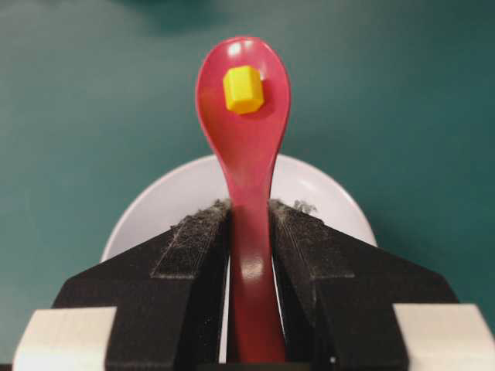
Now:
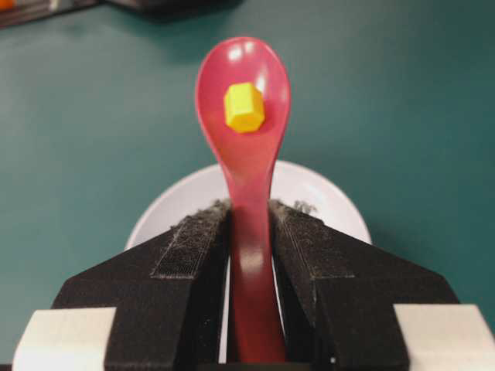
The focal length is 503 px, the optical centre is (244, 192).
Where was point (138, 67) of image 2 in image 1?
[124, 41]
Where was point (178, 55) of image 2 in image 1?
[168, 28]
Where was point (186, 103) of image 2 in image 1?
[176, 82]
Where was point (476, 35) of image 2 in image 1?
out of view
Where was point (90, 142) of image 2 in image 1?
[71, 124]
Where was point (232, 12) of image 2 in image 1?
out of view
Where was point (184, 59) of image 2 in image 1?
[174, 34]
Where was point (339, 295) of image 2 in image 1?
on the gripper
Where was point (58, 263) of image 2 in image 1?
[34, 258]
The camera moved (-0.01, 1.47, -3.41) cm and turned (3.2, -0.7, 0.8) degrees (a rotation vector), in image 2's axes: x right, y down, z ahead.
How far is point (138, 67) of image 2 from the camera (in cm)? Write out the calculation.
Match in image 1: (124, 41)
Lens distortion: small
Corrected for the turn = (124, 41) rotated by (-3.2, 0.7, -0.8) degrees = (130, 73)
Disparity in x = 130 - 138 = -8 px, too small to triangulate
Depth: about 50.9 cm
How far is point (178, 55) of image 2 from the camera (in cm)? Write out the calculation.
Match in image 1: (168, 28)
Lens distortion: small
Corrected for the turn = (168, 28) rotated by (-3.2, 0.7, -0.8) degrees = (173, 60)
Disparity in x = 173 - 178 = -5 px, too small to triangulate
Depth: about 51.1 cm
